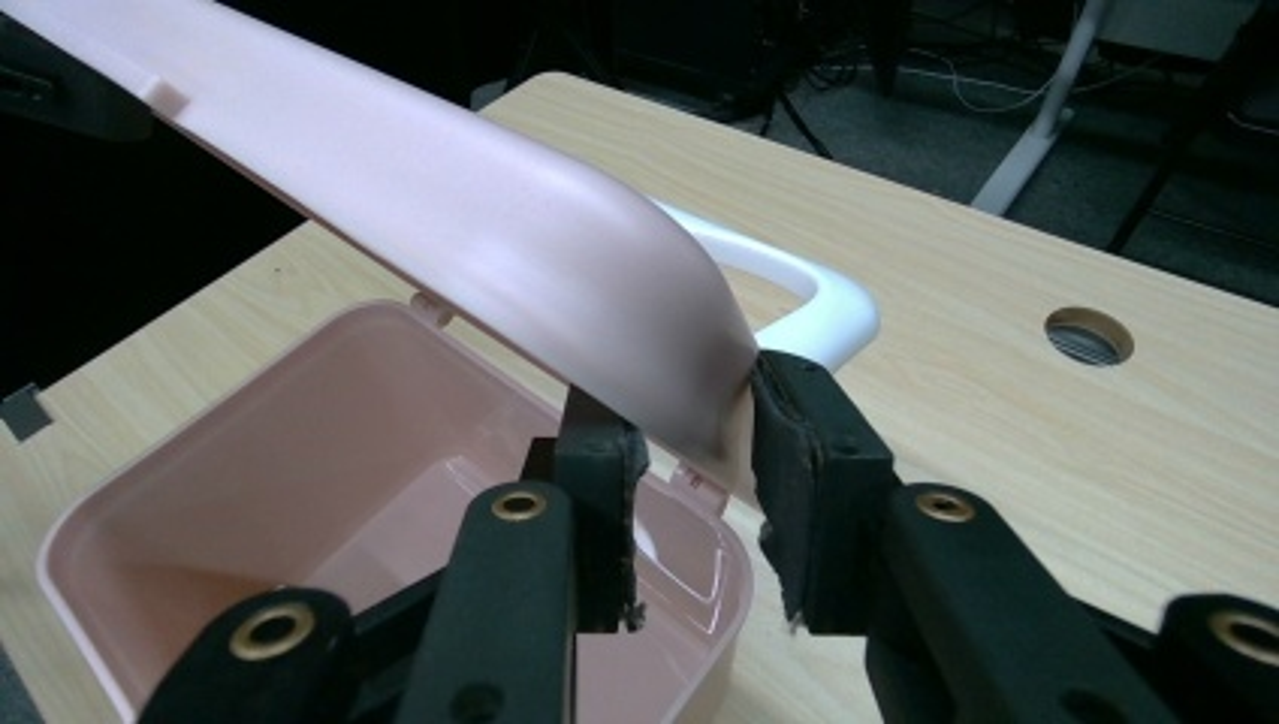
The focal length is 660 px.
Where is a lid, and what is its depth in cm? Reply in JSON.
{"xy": [544, 248], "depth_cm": 7.8}
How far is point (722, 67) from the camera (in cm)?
162.0
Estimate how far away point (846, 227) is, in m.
0.49
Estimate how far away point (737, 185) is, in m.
0.53
